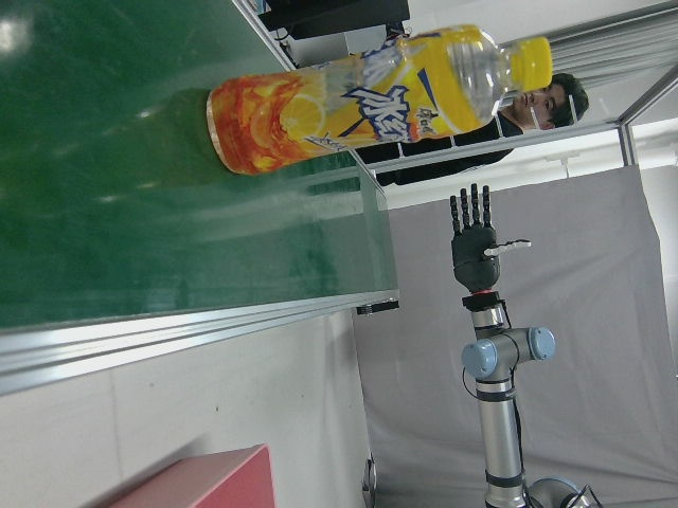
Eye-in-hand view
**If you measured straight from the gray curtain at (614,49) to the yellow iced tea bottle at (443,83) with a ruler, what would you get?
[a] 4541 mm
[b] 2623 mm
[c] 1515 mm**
b

